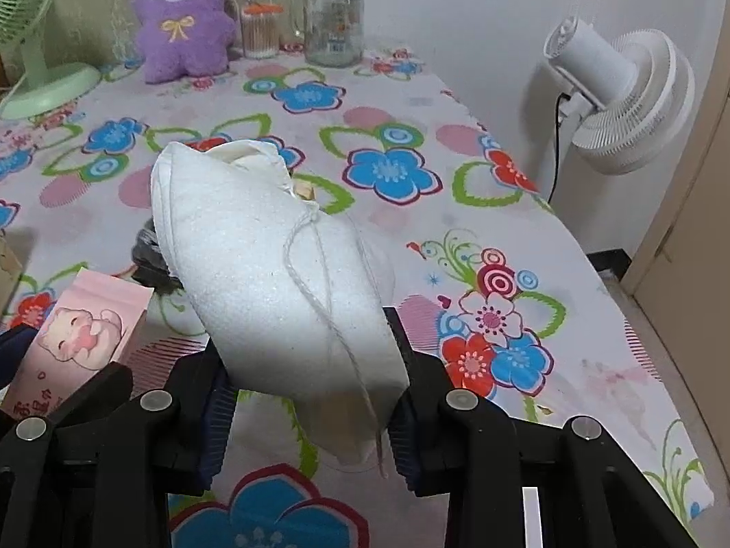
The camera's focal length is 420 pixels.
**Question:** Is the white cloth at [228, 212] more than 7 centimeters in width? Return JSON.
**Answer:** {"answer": false}

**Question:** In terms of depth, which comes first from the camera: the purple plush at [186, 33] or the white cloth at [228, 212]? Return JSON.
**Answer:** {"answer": "white cloth"}

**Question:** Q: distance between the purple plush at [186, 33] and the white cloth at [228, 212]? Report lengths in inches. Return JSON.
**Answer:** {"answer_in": 19.2}

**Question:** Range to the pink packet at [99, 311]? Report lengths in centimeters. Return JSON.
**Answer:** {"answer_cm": 14.8}

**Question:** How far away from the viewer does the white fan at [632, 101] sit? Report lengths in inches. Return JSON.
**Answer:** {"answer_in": 20.0}

